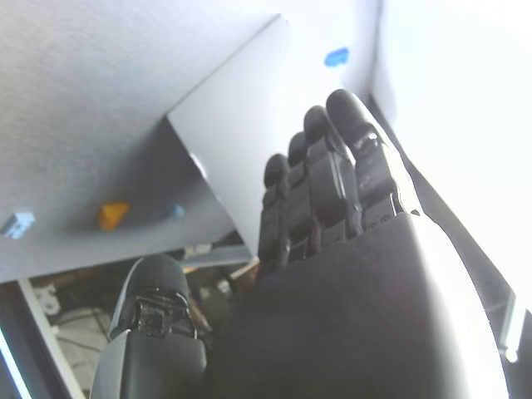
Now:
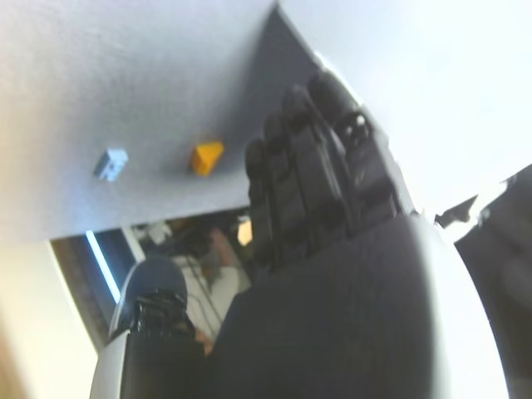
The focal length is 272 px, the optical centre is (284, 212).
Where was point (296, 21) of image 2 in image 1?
[176, 131]
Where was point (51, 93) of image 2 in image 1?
out of view
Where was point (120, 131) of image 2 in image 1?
[29, 199]
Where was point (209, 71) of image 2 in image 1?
[112, 156]
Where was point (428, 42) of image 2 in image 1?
[252, 158]
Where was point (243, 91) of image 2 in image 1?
[144, 166]
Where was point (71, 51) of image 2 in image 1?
out of view
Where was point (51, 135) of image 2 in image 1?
out of view
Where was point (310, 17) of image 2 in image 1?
[185, 130]
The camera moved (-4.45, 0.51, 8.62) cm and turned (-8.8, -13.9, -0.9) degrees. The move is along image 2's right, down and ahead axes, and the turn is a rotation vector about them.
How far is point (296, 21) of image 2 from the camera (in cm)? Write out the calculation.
Same point in image 1: (176, 131)
Lens distortion: small
Without the rotation = (176, 131) rotated by (8.8, 13.9, 0.9) degrees = (245, 89)
Shift in y = 89 - 21 = 68 px
Pixels from centre = 89 - 212 = -123 px
Depth = (focal length * move down - pixels from centre * move ahead) / shift = (272 * 0.51 - (-123) * 8.62) / 68 = (138.72 - (-1060.26)) / 68 = 1198.98 / 68 = 17.6 cm
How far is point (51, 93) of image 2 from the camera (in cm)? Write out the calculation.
Same point in image 1: out of view, so can't triangulate
Estimated depth: about 15.9 cm
